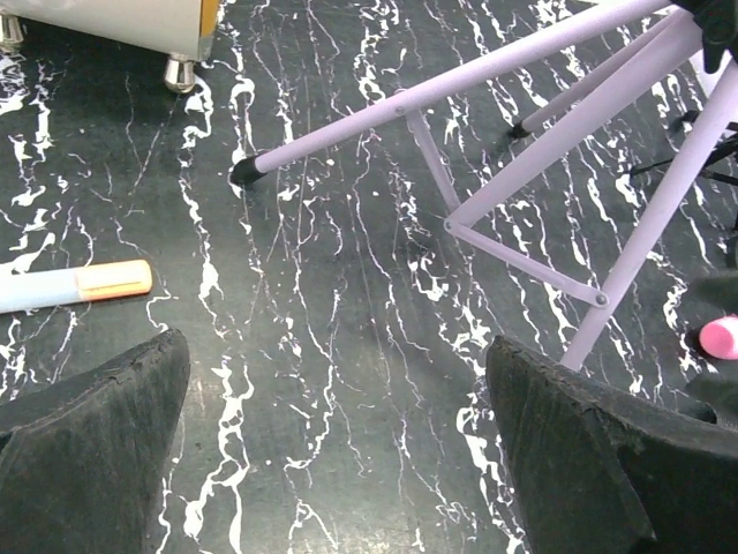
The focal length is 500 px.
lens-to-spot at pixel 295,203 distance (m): 0.42
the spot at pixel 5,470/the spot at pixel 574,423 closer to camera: spot at pixel 5,470
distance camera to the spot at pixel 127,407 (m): 0.10
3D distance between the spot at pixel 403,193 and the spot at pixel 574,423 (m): 0.38
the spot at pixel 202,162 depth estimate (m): 0.39
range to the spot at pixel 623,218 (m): 0.57
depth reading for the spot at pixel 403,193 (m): 0.46
